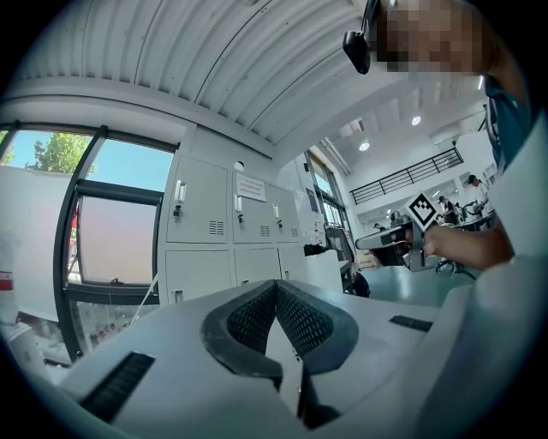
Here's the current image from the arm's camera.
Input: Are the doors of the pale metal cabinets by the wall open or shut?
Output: Shut
Input: Say the depth of the surface at (377, 201). Use meters.
Output: 5.60 meters
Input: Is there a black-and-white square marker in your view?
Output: Yes, there is a black-and-white square marker on the device near the person's hand.
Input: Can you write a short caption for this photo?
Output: A fisheye view past a gripper's dark, textured fingers shows a bright indoor room with a person at the right.
